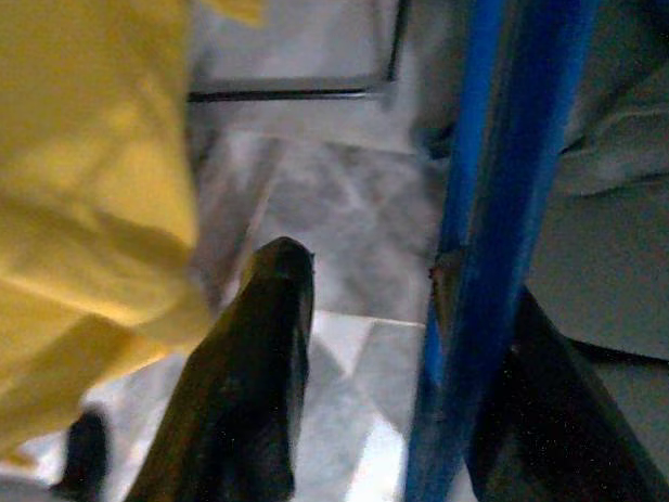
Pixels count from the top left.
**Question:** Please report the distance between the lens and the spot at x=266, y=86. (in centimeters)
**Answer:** 79.1 centimeters.

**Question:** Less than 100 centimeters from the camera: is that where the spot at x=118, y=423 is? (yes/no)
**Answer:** Yes.

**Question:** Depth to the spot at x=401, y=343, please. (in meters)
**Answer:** 0.717 meters.

